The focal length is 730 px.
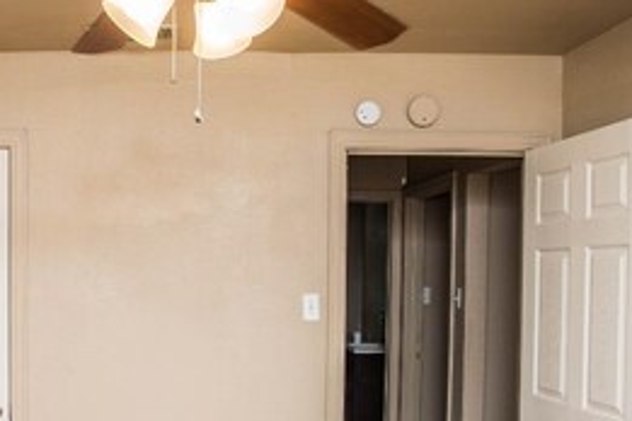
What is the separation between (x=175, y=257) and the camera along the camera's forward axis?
120 inches

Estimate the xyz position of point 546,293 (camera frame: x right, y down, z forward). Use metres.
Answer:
(0.88, 0.35, 3.09)

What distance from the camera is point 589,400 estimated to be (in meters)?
2.76

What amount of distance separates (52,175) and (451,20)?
1669 millimetres

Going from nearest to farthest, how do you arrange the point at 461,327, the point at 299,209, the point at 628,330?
the point at 628,330
the point at 299,209
the point at 461,327

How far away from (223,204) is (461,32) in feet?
3.70

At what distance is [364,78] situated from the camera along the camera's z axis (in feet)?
10.7

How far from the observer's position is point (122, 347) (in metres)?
2.97

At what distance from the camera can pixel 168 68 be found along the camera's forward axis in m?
3.10

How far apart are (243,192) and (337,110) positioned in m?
0.53

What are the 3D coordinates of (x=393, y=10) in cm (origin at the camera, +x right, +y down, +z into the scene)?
(24, -69, 277)

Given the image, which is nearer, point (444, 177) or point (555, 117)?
point (555, 117)

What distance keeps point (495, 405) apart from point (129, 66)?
9.32 feet

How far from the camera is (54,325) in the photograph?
291 centimetres

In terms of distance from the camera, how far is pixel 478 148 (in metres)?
3.36

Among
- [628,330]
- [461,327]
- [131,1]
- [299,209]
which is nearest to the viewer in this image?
[131,1]

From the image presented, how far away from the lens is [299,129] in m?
3.19

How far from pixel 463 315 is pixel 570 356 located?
1555 mm

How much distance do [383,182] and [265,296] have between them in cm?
246

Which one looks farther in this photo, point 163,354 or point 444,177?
point 444,177

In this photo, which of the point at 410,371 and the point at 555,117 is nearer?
the point at 555,117

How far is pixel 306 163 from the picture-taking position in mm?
3186

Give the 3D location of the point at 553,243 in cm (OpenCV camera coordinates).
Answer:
(89, 14, 306)
